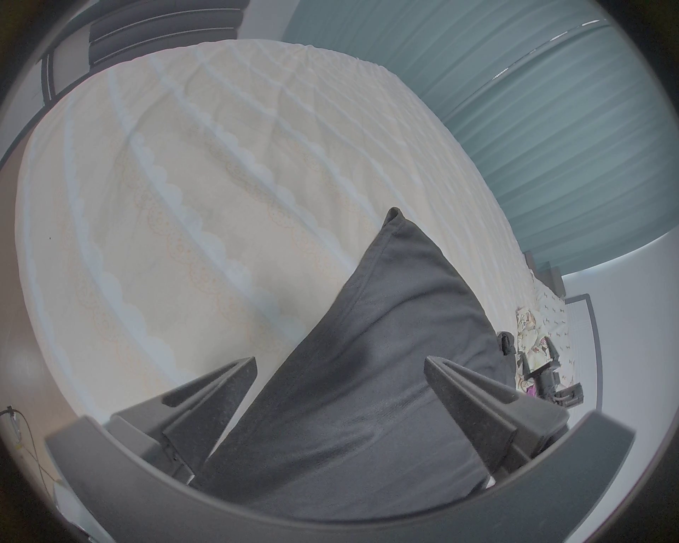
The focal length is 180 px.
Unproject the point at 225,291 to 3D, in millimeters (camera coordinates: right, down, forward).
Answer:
(-79, 14, 115)

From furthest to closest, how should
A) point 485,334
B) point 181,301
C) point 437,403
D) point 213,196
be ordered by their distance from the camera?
point 485,334, point 437,403, point 213,196, point 181,301

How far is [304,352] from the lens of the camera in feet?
0.421

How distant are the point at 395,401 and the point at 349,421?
2.08 inches

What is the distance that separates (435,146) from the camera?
1.489 feet

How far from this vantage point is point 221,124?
14.1 cm

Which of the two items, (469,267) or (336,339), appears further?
(469,267)

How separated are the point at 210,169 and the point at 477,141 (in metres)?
1.574

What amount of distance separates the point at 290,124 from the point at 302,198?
0.385ft

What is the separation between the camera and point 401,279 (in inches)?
7.64

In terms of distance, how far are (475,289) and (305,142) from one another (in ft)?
1.242

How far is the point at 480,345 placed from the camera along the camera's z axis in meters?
0.262

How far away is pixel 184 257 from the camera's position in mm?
105

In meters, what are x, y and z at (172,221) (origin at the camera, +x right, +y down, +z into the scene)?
(-0.124, -0.038, 0.105)

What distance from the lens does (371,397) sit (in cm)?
14.3

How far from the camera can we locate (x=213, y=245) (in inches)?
4.64

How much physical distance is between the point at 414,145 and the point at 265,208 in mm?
403

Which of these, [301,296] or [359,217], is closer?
[301,296]

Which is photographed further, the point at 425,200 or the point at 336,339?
the point at 425,200

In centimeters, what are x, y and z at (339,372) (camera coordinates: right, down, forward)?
(0.1, 8.1, 13.6)

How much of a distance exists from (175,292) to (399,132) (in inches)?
18.70

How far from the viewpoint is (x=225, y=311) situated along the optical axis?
0.369ft

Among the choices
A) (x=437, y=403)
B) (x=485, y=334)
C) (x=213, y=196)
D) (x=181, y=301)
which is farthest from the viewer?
(x=485, y=334)
